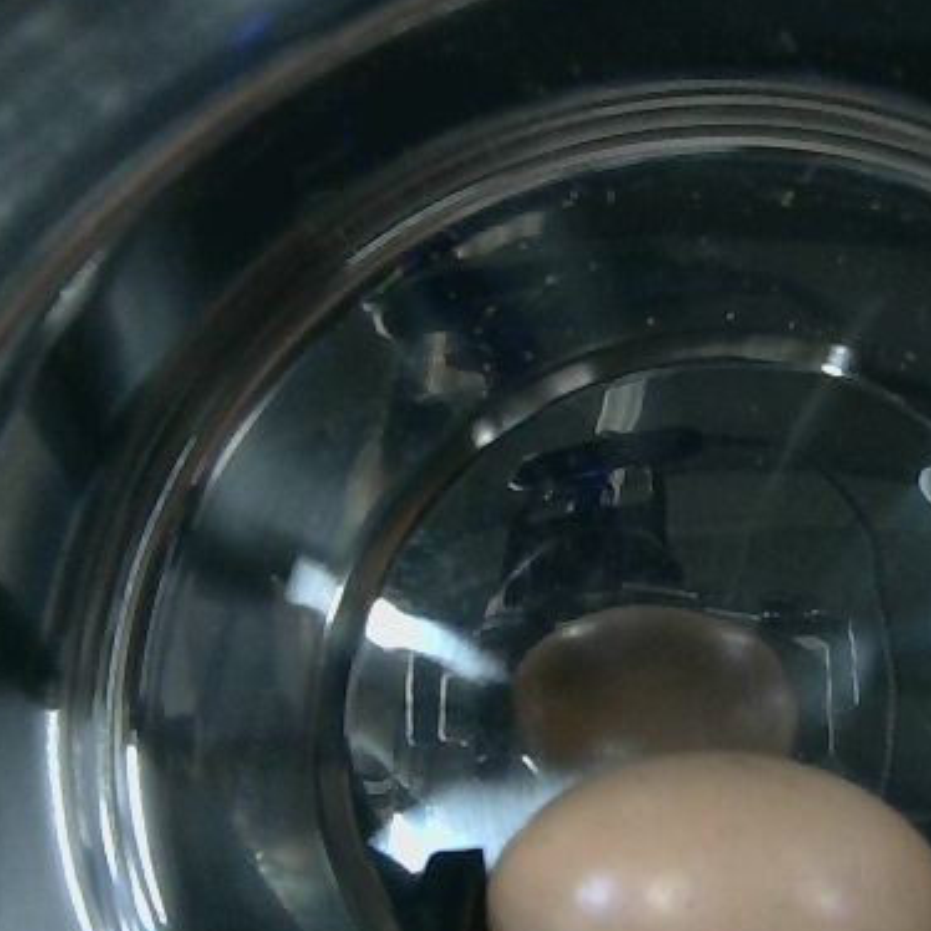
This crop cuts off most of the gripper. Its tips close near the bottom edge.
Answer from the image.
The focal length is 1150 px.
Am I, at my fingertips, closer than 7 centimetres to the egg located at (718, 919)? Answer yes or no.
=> yes
